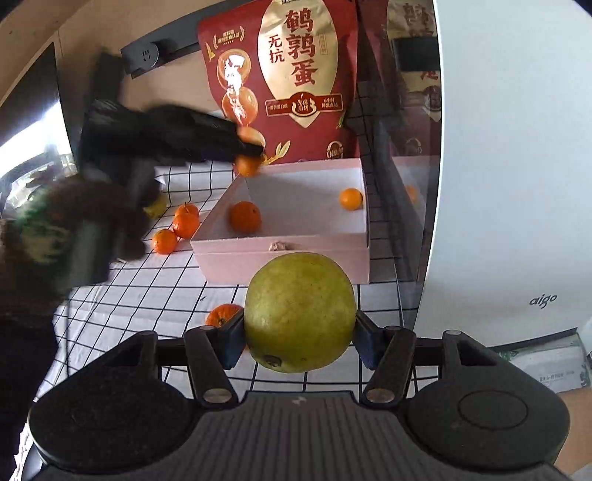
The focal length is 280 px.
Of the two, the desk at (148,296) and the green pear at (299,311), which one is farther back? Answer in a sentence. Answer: I'd go with the desk.
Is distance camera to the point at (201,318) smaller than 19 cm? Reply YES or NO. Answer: NO
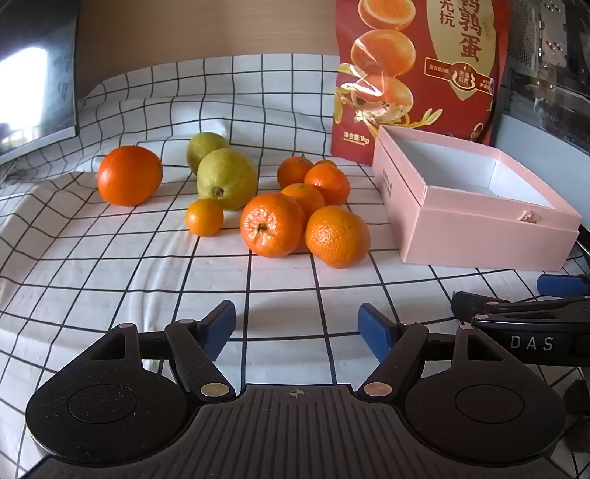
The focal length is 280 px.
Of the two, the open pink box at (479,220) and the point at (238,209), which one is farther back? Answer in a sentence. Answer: I'd go with the point at (238,209).
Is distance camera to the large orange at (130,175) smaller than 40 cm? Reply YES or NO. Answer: YES
